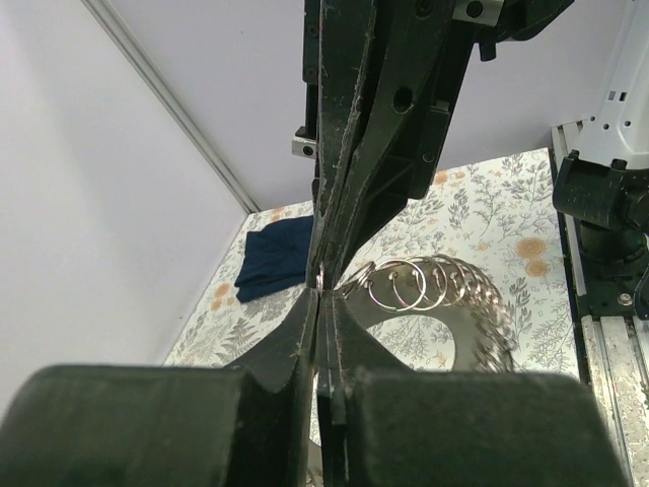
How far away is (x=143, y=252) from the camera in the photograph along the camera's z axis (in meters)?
0.800

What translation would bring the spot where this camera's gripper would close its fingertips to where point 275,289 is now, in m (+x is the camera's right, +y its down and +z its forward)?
(-0.096, 0.060, 0.617)

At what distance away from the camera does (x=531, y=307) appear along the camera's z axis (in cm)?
50.1

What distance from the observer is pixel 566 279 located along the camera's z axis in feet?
1.671

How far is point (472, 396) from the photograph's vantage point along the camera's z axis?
0.032 metres

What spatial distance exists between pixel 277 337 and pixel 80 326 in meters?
0.726

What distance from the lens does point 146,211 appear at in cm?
81.9

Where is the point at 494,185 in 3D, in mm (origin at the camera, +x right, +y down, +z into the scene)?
(294, -113, 690)

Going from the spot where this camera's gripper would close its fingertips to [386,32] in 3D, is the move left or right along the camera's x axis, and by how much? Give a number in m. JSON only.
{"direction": "right", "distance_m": 0.026}

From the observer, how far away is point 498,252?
586mm

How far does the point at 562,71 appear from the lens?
65.3cm

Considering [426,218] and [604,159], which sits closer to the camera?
[604,159]

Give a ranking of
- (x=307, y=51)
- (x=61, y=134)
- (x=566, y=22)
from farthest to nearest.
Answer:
1. (x=61, y=134)
2. (x=566, y=22)
3. (x=307, y=51)

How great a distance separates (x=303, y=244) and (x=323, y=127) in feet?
2.070

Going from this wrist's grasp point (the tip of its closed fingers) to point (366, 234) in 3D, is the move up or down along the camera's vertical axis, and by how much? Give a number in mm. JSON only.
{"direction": "up", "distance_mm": 25}

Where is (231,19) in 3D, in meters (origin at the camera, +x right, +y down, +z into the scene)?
(-0.181, -0.434, 0.740)

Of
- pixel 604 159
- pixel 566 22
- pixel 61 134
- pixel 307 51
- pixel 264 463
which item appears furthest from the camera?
pixel 61 134

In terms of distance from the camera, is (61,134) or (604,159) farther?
(61,134)

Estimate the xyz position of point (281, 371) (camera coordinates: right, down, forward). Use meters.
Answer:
(-0.009, 0.023, 0.073)

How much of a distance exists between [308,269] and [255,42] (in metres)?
0.743

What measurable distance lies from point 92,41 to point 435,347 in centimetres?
84.1

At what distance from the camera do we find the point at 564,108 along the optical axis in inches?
27.28

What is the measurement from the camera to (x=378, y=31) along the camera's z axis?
145 mm

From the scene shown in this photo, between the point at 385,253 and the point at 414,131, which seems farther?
the point at 385,253

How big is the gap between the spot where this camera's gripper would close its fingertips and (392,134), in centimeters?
6.8

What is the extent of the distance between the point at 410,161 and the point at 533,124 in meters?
0.670

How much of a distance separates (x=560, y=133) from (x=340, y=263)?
0.719m
